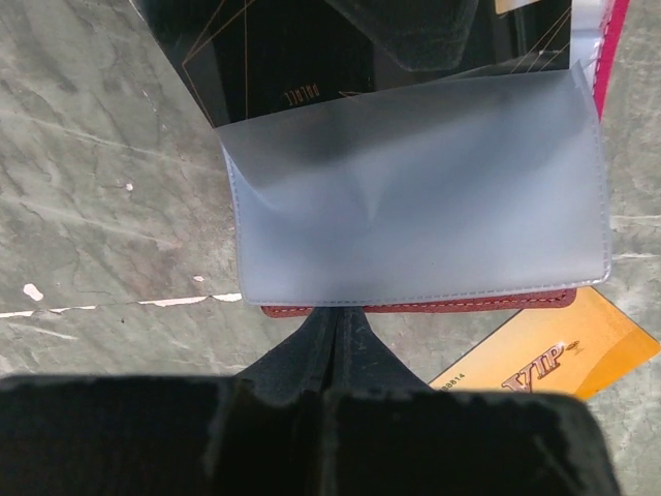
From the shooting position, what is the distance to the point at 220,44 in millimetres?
109

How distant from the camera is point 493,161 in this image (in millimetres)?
114

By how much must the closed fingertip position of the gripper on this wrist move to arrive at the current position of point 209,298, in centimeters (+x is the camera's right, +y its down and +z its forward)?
(-4.6, -0.1, 0.9)

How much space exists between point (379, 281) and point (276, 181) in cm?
4.2

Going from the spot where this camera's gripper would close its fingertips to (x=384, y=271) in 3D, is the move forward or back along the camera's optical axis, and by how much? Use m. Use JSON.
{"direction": "back", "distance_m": 0.019}

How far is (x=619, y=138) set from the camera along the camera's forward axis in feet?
0.39

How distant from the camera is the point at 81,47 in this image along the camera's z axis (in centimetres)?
12.0

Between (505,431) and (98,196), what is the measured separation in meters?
0.14

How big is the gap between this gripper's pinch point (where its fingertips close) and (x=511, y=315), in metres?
0.06

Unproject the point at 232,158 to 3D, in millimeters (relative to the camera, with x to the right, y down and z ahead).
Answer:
(-26, -24, 120)

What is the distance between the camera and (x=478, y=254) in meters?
0.12

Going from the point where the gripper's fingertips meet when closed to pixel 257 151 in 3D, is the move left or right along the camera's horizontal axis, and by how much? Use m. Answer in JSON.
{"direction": "left", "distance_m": 0.023}

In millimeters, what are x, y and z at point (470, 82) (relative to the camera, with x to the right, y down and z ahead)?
(34, -40, 106)

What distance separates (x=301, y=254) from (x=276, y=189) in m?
0.02

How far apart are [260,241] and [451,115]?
6.3 centimetres

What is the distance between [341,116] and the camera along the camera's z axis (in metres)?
0.11

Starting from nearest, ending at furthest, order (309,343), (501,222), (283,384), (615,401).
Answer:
(283,384)
(309,343)
(501,222)
(615,401)

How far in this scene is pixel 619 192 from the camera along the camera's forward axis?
126 mm

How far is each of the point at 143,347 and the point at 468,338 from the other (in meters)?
0.12

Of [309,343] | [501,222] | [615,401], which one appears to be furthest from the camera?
[615,401]

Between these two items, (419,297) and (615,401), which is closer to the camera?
(419,297)

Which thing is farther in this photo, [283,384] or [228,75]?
[228,75]

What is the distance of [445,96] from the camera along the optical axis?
10.8 cm

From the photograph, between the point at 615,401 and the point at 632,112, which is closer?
the point at 632,112

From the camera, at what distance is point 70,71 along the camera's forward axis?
0.403ft

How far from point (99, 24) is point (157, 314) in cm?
9.4

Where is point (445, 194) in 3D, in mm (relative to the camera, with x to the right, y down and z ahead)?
(31, -14, 119)
